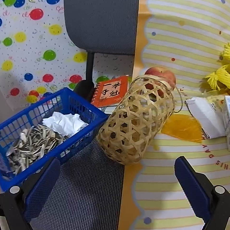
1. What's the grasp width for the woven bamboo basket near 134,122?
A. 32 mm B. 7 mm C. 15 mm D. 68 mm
D. 68 mm
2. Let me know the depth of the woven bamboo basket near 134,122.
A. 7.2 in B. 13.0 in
A. 7.2 in
